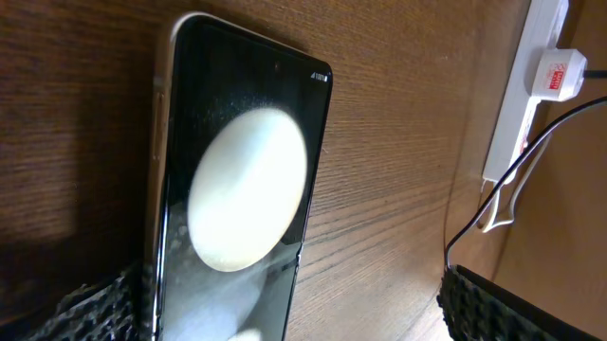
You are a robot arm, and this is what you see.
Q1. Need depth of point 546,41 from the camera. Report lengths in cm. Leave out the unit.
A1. 31.4

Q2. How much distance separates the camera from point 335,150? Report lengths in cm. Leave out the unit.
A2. 15.3

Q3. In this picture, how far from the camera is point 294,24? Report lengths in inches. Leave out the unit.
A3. 4.5

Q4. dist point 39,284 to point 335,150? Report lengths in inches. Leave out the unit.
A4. 4.7

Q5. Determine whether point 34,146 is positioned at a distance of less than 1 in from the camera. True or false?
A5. false

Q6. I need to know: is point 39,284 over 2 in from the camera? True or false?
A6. true

